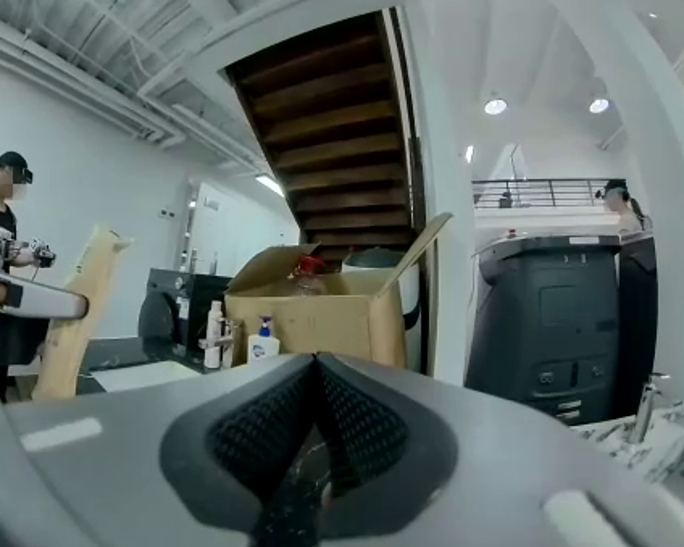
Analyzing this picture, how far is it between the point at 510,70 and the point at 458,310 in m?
5.292

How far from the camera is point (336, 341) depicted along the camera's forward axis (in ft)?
2.076

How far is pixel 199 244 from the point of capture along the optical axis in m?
2.704

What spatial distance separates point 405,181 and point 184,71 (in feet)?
6.559

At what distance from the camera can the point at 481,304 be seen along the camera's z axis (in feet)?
3.226

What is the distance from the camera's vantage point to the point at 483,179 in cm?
525.5

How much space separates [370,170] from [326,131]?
51.5 cm

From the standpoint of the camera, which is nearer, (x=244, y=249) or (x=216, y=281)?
(x=216, y=281)

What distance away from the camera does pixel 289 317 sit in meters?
0.675

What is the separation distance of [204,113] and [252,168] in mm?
1015

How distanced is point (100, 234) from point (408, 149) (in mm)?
2077

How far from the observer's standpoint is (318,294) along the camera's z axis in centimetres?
102.7

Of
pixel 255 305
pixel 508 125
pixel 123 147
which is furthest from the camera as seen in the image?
pixel 508 125

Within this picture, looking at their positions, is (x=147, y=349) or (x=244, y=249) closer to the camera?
(x=147, y=349)

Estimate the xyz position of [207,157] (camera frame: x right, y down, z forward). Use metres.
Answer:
(-1.770, -1.502, 2.689)

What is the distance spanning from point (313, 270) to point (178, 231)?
2.295m

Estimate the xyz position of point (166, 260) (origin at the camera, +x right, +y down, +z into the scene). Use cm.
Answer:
(-198.7, -9.8, 238.6)

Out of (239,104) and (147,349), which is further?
(239,104)

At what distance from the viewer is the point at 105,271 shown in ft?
0.607

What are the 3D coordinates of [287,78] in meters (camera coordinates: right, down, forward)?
(-0.392, -1.478, 1.473)

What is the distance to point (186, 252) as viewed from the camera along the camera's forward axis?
8.370 ft

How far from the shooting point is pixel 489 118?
463.0 cm

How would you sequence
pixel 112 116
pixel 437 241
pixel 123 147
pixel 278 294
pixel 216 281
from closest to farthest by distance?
pixel 437 241
pixel 278 294
pixel 216 281
pixel 112 116
pixel 123 147
